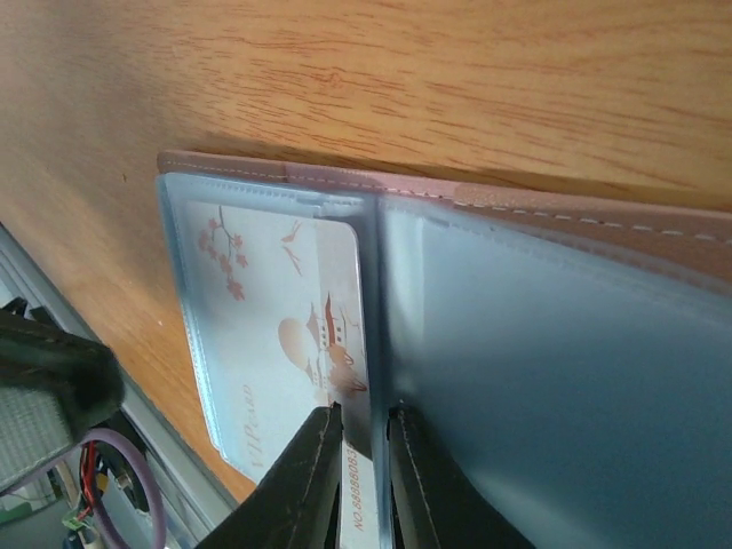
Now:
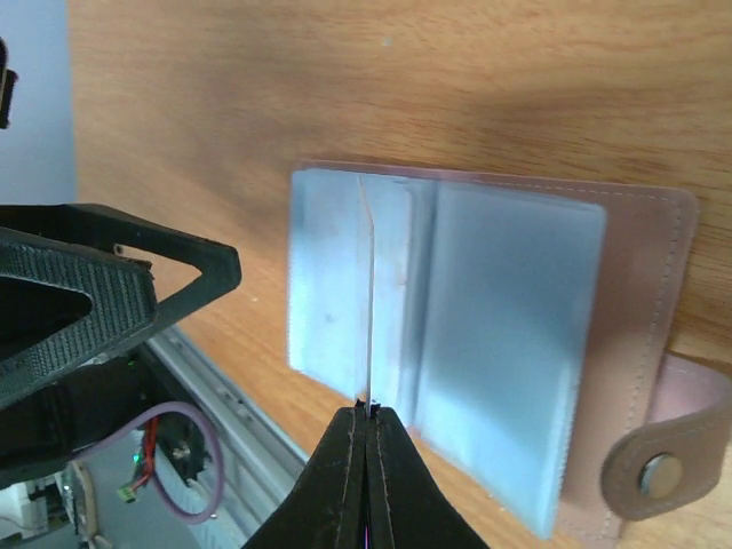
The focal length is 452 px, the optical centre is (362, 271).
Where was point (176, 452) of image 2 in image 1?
[122, 479]
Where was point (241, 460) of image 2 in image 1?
[182, 495]
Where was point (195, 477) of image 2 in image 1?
[144, 508]
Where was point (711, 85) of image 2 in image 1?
out of view
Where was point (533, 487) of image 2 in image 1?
out of view
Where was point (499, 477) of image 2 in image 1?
out of view
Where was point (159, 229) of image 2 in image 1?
moved
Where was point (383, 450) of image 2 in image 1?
on the gripper
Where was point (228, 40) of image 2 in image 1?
out of view
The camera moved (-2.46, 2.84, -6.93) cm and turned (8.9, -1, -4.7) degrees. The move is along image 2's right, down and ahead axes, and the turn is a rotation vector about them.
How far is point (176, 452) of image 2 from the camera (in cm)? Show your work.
Same point in image 1: (122, 479)
Lens distortion: small
Without the rotation = (122, 479) rotated by (-8.9, 1, 4.7) degrees = (92, 546)
Disparity in y = 546 - 452 = 94 px
Pixels from centre = 546 - 271 = 275 px
Depth = (focal length × move down - pixels from centre × move ahead) / disparity = (452 × 2.84 - 275 × (-6.93)) / 94 = (1283.68 - (-1905.75)) / 94 = 3189.43 / 94 = 33.9 cm
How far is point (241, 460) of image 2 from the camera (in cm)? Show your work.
Same point in image 1: (182, 495)
Lens distortion: small
Without the rotation = (182, 495) rotated by (-8.9, 1, 4.7) degrees = (152, 571)
Disparity in y = 571 - 460 = 111 px
Pixels from centre = 571 - 271 = 300 px
Depth = (focal length × move down - pixels from centre × move ahead) / disparity = (452 × 2.84 - 300 × (-6.93)) / 111 = (1283.68 - (-2079)) / 111 = 3362.68 / 111 = 30.3 cm
